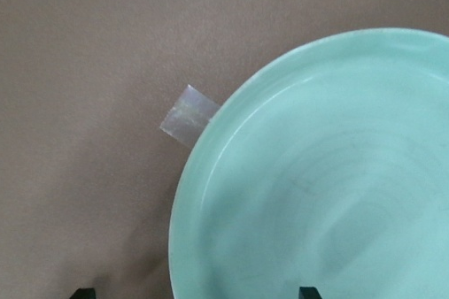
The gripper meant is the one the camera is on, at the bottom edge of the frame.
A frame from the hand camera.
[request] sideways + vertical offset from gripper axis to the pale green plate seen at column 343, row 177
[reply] Right 0.070 metres; up 0.056 metres
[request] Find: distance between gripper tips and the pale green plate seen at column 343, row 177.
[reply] About 0.090 metres
